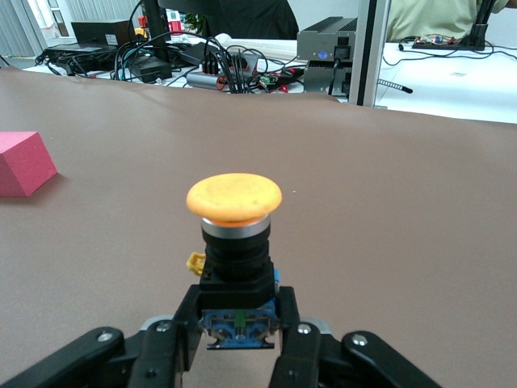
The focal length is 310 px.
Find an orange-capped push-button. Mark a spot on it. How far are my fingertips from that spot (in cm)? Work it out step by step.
Where the fingertips would meet: at (241, 315), depth ≈ 16.4 cm
Orange-capped push-button: at (236, 198), depth ≈ 11.7 cm
Forward = object depth - fingertip depth = 11.7 - 16.4 = -4.7 cm
Right of the fingertips ≈ 0.1 cm
Down from the fingertips ≈ -6.2 cm
Total distance = √(forward² + right² + down²) = √((-4.7)² + 0.1² + (-6.2)²) = 7.8 cm
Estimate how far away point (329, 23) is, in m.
0.70
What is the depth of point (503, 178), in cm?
35.1
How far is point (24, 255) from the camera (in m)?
0.29
